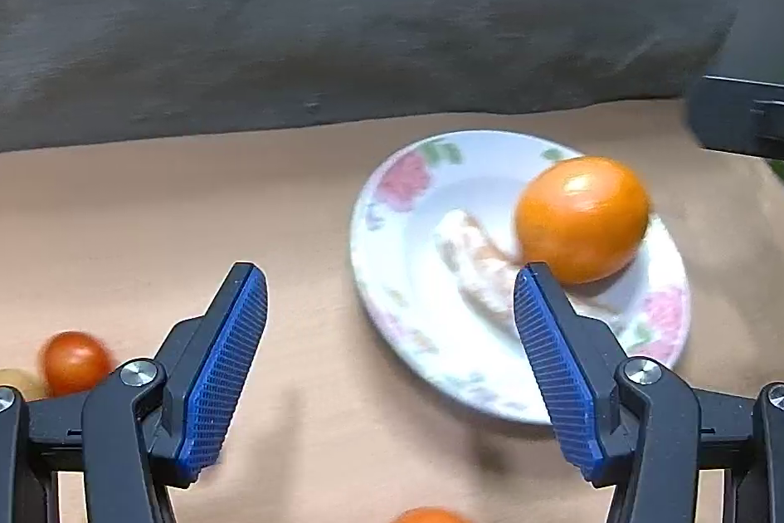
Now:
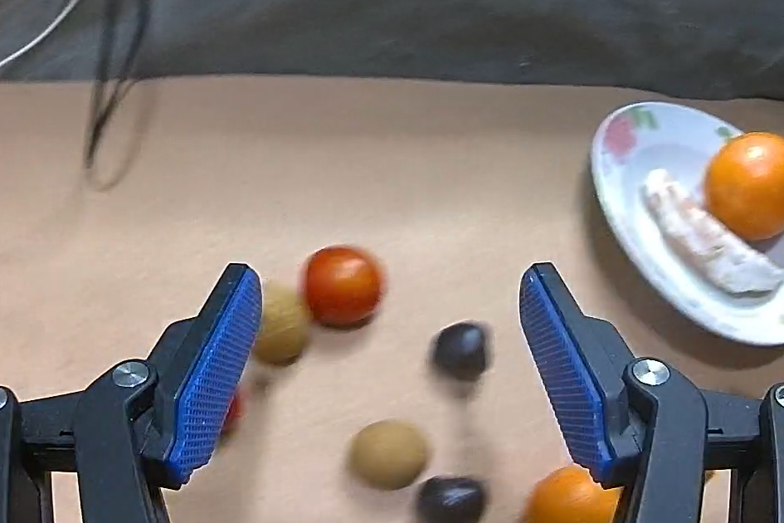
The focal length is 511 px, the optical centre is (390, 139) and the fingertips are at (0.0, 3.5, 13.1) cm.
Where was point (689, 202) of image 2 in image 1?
[484, 252]
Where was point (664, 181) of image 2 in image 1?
[461, 226]
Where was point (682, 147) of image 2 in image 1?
[494, 180]
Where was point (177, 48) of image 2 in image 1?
out of view
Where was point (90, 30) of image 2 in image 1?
out of view
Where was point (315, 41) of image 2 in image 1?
[84, 111]
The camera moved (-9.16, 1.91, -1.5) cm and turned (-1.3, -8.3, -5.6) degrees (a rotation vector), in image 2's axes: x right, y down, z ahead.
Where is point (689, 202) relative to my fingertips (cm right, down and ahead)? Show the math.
In image 1: (484, 252)
Lens distortion: too large to triangulate
Depth ~ 24.8 cm
Right of the camera ~ 16.6 cm
Down from the camera ~ 3.5 cm
Offset = (right, down, depth) - fingertips = (16.6, 3.5, 24.8) - (0.0, 3.5, 13.1) = (16.6, 0.0, 11.7) cm
Between the fingers? no
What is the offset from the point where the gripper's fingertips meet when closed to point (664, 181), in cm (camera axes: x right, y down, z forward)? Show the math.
In image 1: (461, 226)
Lens distortion: too large to triangulate
Depth ~ 26.6 cm
Right of the camera ~ 15.9 cm
Down from the camera ~ 2.4 cm
Offset = (right, down, depth) - fingertips = (15.9, 2.4, 26.6) - (0.0, 3.5, 13.1) = (15.9, -1.1, 13.5) cm
Between the fingers? no
